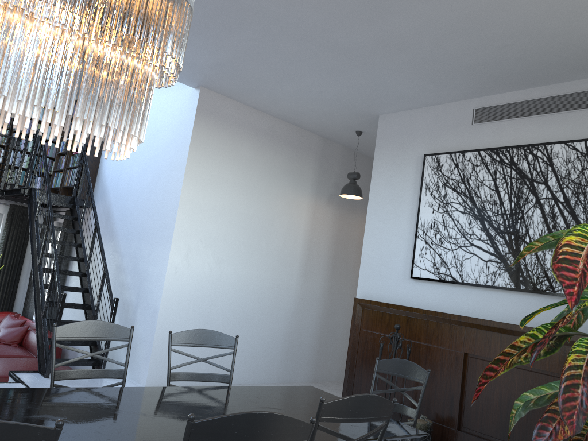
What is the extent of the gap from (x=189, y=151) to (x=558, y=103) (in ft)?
12.2

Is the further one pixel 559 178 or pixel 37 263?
pixel 37 263

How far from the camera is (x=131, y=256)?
6164 mm

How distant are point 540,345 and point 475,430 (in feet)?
6.79

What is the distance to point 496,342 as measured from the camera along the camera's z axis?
4.28 metres

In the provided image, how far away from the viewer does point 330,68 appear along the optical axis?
4.80m

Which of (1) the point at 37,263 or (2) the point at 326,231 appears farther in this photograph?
(2) the point at 326,231

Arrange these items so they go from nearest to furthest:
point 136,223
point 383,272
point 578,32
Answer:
1. point 578,32
2. point 383,272
3. point 136,223

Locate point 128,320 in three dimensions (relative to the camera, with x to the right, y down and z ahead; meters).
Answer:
(-1.91, 1.38, 5.87)

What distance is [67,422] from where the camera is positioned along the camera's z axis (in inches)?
71.6

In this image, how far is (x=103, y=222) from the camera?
704 centimetres

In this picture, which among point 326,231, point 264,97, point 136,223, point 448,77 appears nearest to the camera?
point 448,77

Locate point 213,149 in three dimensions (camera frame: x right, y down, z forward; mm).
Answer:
(-932, -590, 5877)

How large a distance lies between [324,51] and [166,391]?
3.13 metres

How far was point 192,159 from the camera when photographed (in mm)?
5690

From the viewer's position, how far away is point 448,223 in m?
4.86

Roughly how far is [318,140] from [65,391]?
5.27 m

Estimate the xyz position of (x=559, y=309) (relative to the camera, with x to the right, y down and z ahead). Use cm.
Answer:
(209, 86, 402)

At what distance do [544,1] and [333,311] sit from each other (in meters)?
4.93

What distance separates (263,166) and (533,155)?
314 centimetres

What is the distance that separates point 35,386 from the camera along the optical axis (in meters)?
4.71

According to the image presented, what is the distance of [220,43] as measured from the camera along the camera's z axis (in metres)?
4.62

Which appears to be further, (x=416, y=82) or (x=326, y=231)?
(x=326, y=231)
